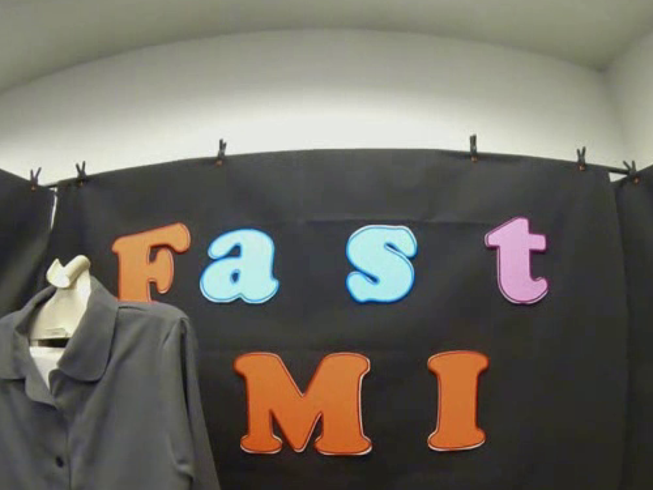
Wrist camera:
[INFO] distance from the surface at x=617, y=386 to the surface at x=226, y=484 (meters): 1.3
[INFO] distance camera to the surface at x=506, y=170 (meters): 1.3
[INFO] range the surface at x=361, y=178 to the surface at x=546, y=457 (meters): 1.2
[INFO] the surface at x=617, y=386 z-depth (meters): 1.0
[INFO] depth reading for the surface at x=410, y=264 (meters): 1.2
